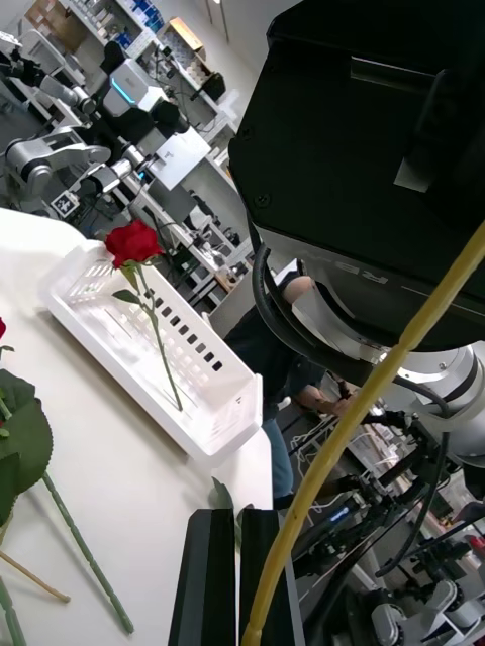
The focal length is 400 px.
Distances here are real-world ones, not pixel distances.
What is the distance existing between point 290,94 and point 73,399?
0.464 meters

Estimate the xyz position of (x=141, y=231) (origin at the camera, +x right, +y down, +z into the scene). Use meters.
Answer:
(-0.149, -0.139, 0.599)

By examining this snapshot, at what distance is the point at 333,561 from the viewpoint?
42.09 inches

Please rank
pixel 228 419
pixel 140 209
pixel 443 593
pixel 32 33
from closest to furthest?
pixel 228 419 → pixel 443 593 → pixel 140 209 → pixel 32 33

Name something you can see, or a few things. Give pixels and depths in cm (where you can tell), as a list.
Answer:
- red rose [131,242]: 59.3 cm
- yellow-green stem [355,414]

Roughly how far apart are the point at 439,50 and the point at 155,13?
6863 mm

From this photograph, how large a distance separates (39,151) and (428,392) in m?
1.996

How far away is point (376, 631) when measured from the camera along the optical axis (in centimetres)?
195.3

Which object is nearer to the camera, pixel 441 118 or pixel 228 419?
pixel 441 118

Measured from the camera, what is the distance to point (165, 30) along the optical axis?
5431 millimetres

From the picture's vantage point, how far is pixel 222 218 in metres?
5.792

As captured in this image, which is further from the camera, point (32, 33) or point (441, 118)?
point (32, 33)

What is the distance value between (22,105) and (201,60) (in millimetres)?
2466

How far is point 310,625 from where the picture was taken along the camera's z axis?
4.006 ft

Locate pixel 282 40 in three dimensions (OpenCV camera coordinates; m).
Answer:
(0.011, -0.071, 0.099)

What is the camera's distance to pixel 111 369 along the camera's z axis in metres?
0.553

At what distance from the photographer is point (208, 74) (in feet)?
18.222

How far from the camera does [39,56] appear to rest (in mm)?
5245
